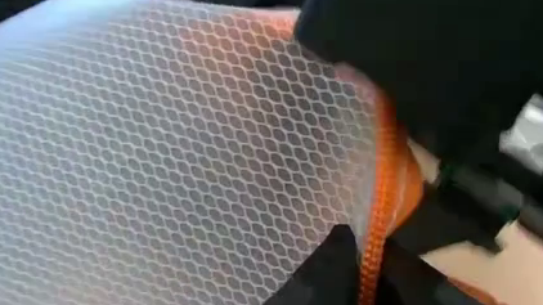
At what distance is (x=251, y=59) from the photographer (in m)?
0.115

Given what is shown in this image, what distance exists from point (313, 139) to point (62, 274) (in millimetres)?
85

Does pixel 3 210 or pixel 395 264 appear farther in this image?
pixel 3 210

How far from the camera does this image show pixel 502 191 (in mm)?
124

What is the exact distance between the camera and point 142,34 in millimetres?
125

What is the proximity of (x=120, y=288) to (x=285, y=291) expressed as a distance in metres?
0.075

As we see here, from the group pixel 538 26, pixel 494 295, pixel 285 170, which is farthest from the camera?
pixel 494 295

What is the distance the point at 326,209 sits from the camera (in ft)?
0.364

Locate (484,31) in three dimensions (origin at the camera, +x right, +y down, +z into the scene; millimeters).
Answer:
(42, -24, 78)

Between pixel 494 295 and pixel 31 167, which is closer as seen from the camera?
pixel 31 167

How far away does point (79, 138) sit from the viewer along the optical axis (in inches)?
5.07

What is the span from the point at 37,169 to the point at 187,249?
52 mm

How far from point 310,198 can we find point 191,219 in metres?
0.034

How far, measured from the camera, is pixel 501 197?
12.3cm

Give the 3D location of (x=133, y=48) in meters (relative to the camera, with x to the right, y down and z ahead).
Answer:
(-0.039, -0.030, 0.126)

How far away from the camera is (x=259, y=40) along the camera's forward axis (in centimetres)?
11.4

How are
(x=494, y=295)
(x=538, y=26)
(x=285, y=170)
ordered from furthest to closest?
(x=494, y=295) > (x=285, y=170) > (x=538, y=26)

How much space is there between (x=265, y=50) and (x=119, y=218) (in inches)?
2.51

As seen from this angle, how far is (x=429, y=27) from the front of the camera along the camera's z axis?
8.2 centimetres

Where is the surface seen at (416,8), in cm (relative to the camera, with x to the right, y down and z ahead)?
(2.9, -2.9, 8.1)

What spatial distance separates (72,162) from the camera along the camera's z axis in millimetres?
129

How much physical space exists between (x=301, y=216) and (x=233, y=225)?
0.019m

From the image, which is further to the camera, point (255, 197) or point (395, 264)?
point (255, 197)
